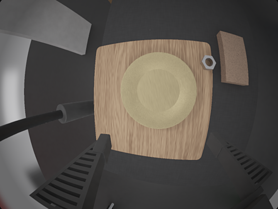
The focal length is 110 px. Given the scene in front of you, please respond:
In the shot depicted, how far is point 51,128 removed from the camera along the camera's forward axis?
5.649 ft

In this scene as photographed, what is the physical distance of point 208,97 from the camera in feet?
0.861

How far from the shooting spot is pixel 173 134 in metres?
0.301

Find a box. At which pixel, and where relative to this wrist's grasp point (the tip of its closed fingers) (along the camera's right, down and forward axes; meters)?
(233, 58), offset (0.242, -0.164, 0.105)

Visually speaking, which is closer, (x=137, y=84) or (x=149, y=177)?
(x=137, y=84)

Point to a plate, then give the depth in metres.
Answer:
(159,90), 0.295 metres

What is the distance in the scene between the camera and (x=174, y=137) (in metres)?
0.301

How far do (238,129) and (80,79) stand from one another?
65.09 inches

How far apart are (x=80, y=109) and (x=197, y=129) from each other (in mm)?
508

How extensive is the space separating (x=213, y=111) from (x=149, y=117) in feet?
0.632

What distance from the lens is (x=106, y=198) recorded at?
1.573 metres

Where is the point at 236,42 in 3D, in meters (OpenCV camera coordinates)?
(0.292, -0.188, 0.187)

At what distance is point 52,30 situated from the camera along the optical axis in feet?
2.224

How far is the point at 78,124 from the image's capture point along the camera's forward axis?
1.446 metres

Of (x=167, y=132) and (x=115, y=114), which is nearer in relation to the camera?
(x=167, y=132)

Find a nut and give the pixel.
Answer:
[211, 61]

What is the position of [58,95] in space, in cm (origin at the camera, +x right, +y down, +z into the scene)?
(-141.4, -15.3, 152.3)

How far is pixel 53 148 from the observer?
183.6 centimetres

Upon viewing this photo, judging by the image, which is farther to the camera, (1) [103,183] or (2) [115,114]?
(1) [103,183]

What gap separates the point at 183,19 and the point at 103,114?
0.421m
